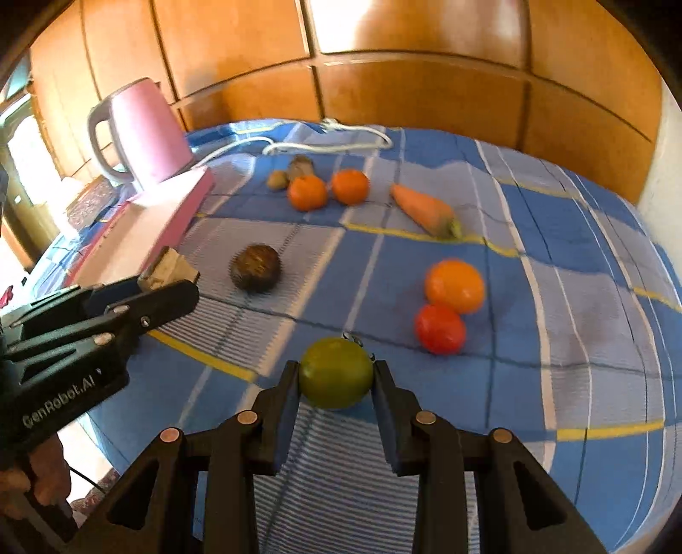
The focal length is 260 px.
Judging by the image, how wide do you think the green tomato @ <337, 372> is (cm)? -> 3.1 cm
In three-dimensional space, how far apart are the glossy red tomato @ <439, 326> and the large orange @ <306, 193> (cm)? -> 18.2 cm
